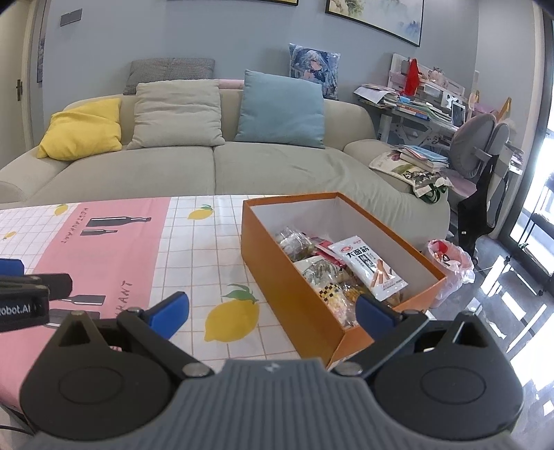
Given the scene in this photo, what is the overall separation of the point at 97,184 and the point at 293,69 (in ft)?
4.18

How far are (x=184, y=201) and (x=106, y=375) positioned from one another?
685mm

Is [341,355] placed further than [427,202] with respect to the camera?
No

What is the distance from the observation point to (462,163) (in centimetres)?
106.4

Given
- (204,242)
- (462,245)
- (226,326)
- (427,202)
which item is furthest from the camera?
(462,245)

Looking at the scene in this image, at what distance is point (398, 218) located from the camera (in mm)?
964

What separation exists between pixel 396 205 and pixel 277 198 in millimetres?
666

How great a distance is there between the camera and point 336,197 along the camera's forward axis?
55.5 centimetres

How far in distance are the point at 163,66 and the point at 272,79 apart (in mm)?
639

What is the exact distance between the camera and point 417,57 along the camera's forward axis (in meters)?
1.45

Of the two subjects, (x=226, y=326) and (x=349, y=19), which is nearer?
(x=226, y=326)

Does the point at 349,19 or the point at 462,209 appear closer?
the point at 462,209

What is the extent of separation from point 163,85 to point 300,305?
1.30m

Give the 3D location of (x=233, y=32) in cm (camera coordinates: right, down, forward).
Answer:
(-24.3, -122.0, 121.8)

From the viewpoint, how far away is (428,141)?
128.8 cm

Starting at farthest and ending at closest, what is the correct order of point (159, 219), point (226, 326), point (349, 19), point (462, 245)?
point (349, 19), point (462, 245), point (159, 219), point (226, 326)

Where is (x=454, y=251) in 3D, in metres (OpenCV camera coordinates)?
(0.823, 0.083, 0.973)

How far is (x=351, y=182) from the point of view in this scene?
0.94 metres

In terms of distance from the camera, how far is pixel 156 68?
1156mm

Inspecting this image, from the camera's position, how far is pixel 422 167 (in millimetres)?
1034

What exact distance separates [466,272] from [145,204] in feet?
3.80

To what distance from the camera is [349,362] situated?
0.194 ft

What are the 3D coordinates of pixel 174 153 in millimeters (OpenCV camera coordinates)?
(-406, -326, 979)
